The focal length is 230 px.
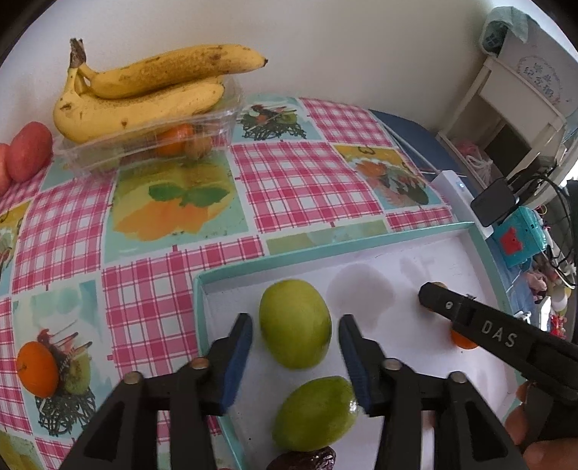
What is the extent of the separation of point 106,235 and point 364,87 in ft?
1.414

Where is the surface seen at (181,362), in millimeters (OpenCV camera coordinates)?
(-67, 76, 116)

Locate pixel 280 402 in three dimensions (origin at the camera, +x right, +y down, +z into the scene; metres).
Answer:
(-0.006, 0.099, 0.113)

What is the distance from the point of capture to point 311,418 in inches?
3.39

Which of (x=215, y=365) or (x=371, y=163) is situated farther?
(x=371, y=163)

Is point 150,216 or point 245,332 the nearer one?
point 245,332

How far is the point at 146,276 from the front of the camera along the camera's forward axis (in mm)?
135

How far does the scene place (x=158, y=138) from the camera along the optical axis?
0.164m

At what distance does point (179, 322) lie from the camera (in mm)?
129

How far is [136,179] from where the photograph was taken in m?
0.177

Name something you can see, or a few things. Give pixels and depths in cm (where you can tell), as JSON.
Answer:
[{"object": "white tray", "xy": [227, 272], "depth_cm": 12.7}, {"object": "dark date", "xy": [300, 467]}, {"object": "green apple", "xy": [294, 323], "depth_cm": 10.3}, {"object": "orange", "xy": [37, 368]}]

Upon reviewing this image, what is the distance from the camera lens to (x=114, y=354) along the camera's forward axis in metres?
0.105

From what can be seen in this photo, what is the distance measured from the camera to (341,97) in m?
0.354

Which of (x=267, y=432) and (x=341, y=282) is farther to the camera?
(x=341, y=282)

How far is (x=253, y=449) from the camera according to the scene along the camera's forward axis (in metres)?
0.093

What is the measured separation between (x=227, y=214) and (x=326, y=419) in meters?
0.151

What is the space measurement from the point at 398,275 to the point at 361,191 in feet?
0.294

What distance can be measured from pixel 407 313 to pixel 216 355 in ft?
0.499
